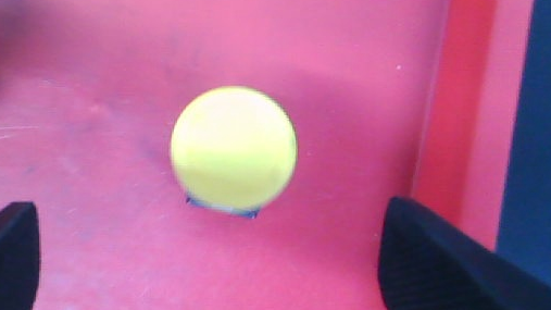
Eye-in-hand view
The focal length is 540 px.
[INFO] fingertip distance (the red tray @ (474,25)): 6.9 inches
